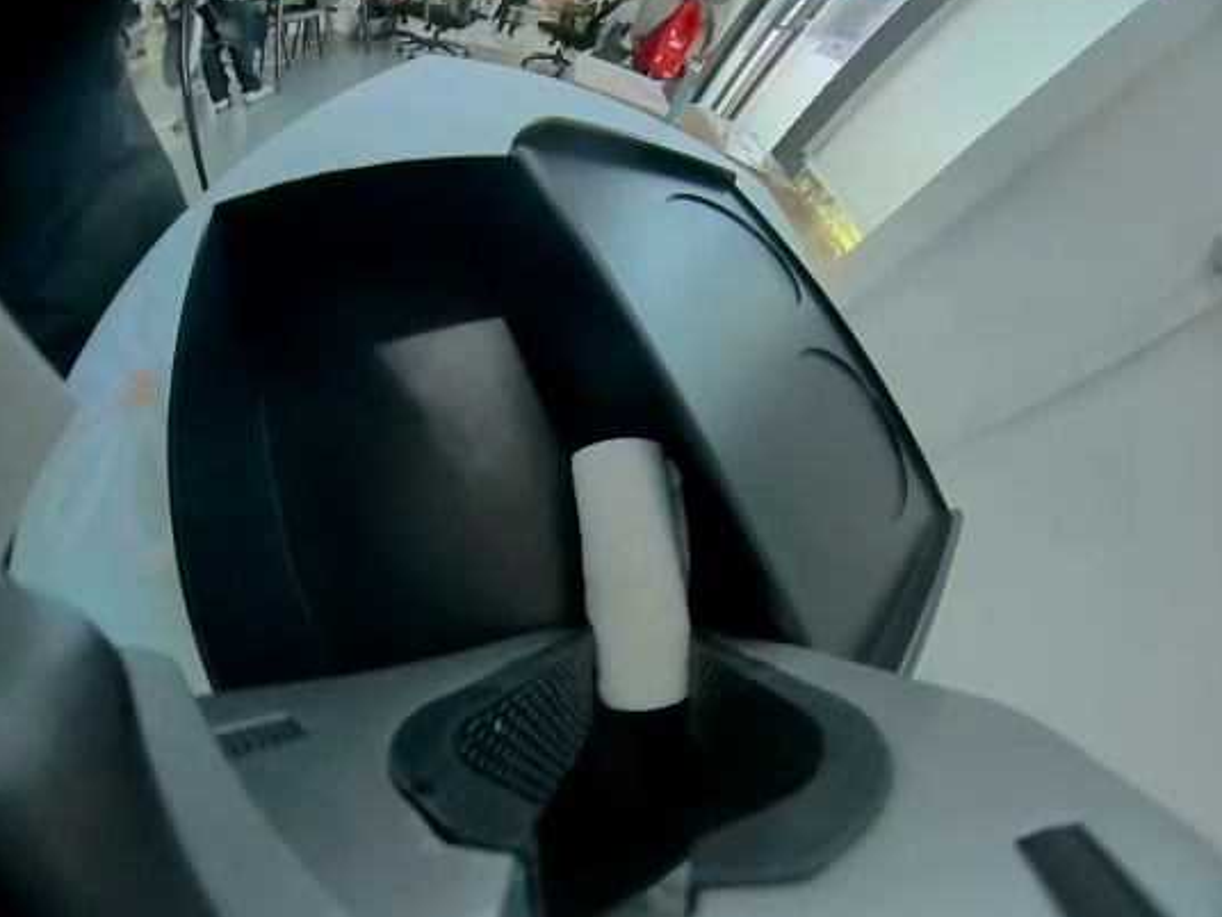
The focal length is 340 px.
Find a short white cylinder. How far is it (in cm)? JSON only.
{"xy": [630, 560], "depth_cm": 9.8}
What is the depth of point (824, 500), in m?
0.110
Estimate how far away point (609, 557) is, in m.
0.099
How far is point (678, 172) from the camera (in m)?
0.155
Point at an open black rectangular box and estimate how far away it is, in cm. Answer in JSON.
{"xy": [329, 423], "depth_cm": 9.8}
